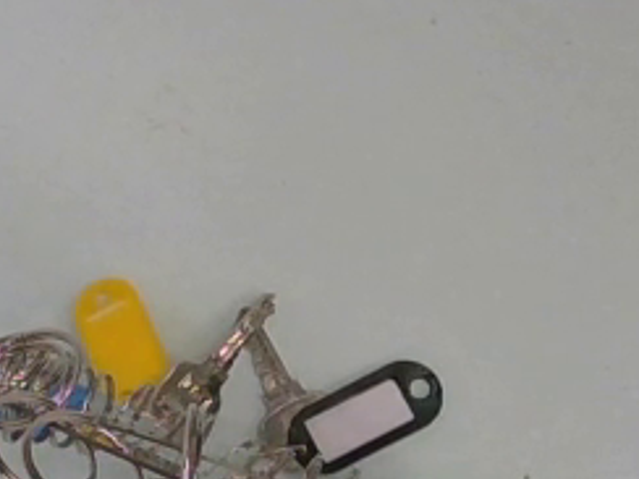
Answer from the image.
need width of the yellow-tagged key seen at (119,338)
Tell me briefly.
Roughly 0.8in.
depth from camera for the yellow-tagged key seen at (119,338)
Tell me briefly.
Around 12.3in.
